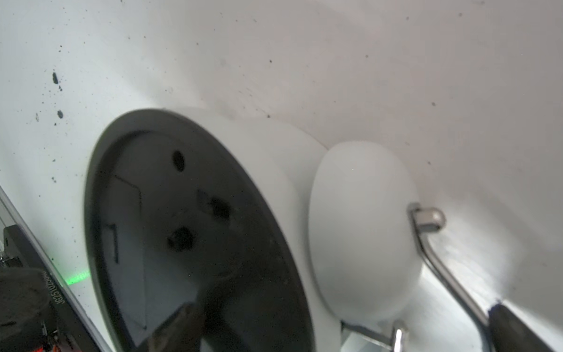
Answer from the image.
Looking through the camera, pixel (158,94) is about 19.2 cm away.
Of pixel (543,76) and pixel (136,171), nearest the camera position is pixel (543,76).
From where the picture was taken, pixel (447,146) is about 9.7 cm away.
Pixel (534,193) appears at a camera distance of 8.5 cm.
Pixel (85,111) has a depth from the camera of 25.5 cm.
